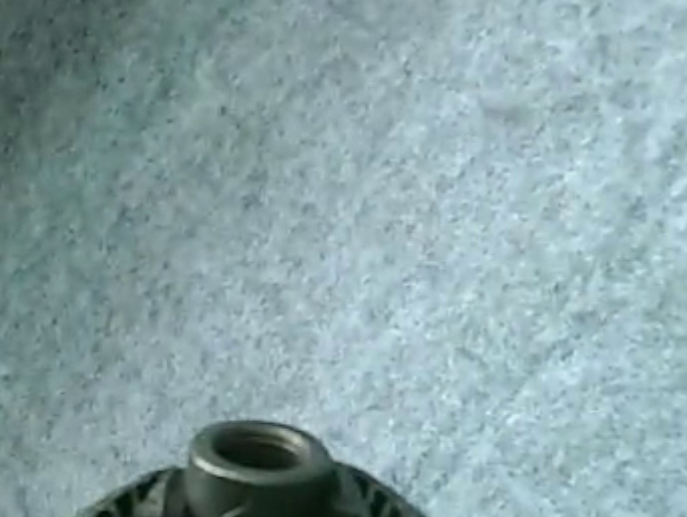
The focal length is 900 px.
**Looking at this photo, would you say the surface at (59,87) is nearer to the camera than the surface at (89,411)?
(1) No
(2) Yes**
1

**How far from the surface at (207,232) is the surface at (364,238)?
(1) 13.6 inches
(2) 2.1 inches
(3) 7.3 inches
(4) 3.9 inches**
2

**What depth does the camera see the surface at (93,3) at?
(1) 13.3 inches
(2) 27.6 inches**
1

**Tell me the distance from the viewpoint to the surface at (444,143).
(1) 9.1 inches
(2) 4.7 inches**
1

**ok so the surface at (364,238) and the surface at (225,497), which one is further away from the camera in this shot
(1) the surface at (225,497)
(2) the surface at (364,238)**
2

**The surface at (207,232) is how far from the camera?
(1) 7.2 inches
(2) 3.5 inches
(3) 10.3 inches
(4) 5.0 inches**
3

